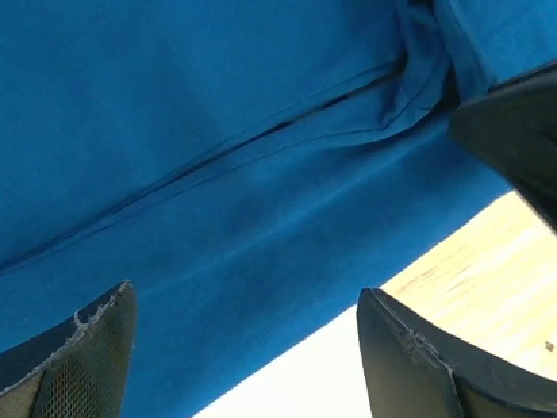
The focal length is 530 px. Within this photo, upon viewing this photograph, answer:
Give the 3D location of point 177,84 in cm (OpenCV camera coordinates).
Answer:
(-3.7, -4.6, 19.7)

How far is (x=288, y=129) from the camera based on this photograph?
213mm

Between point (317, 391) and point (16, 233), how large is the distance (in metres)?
0.147

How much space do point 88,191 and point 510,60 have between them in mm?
183

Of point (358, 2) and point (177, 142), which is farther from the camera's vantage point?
point (358, 2)

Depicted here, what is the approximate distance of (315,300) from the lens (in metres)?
0.226

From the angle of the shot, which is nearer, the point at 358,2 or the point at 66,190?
the point at 66,190

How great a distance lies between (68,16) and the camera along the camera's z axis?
18.1 centimetres

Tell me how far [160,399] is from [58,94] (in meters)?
0.123

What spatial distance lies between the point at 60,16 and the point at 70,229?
0.073 meters

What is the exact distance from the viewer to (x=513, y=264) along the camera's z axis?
0.917 ft

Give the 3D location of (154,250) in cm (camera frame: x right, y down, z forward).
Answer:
(-4.7, 1.6, 20.0)

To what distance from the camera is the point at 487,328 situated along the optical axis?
0.917 ft

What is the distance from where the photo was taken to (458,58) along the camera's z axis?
8.29 inches

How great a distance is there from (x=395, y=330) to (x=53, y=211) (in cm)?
13.1

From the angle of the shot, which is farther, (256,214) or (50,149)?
(256,214)

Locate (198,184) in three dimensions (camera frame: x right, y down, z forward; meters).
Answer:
(-0.031, -0.009, 0.203)

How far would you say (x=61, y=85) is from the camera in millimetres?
183

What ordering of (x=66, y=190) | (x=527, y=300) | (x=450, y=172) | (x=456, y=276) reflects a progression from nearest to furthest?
(x=66, y=190)
(x=450, y=172)
(x=456, y=276)
(x=527, y=300)

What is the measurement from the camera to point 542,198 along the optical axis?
176mm

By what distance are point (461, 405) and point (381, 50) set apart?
174 mm

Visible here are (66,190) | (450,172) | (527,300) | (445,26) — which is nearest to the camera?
(66,190)

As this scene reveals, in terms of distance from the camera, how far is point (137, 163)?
19.5 cm
